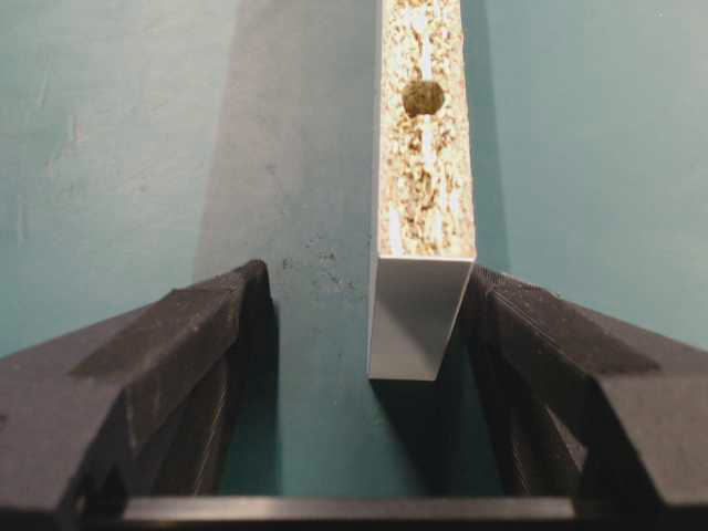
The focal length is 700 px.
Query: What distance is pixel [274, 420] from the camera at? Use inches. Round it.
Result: 5 inches
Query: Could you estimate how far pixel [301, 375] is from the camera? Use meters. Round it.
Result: 0.13 meters
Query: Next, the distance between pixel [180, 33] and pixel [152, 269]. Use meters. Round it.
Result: 0.07 meters
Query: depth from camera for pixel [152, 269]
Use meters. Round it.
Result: 0.14 meters
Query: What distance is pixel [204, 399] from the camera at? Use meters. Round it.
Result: 0.13 meters
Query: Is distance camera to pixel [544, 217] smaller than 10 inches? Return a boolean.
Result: True
